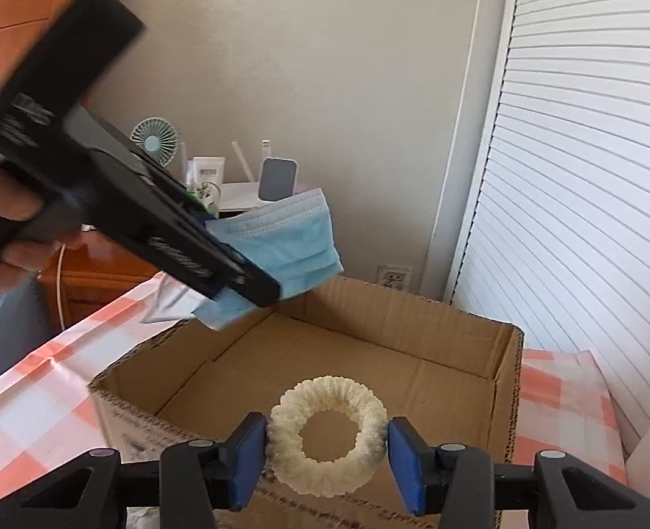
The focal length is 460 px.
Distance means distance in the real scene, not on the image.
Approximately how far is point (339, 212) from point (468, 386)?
719 millimetres

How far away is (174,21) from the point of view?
0.87 meters

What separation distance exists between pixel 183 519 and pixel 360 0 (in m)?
1.01

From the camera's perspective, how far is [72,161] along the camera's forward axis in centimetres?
15.9

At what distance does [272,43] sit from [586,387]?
2.863 feet

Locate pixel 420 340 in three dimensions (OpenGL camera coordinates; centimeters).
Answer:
(9.2, -7.2, -42.7)

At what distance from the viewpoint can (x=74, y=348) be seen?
39.7 cm

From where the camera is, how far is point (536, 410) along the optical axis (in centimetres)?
38.3

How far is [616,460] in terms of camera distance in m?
0.32

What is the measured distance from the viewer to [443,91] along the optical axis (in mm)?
946

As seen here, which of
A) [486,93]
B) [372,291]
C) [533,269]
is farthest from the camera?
[486,93]

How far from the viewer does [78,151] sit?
16.1 cm

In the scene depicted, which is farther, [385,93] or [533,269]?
[385,93]

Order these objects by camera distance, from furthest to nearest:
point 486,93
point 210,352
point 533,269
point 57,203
point 486,93
point 533,269
point 210,352
point 57,203

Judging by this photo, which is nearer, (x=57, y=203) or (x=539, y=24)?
(x=57, y=203)

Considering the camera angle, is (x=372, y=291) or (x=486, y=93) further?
(x=486, y=93)

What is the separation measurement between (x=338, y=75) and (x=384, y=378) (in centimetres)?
74.8

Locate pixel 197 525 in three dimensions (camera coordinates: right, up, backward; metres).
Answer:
(-0.022, -0.043, -0.065)

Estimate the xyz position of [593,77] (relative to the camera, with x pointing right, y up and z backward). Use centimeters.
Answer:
(37.8, 28.1, -53.4)

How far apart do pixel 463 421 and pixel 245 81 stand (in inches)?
33.32

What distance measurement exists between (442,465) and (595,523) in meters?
0.04

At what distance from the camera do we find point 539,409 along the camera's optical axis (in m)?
0.39

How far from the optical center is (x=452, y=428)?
34.5 cm
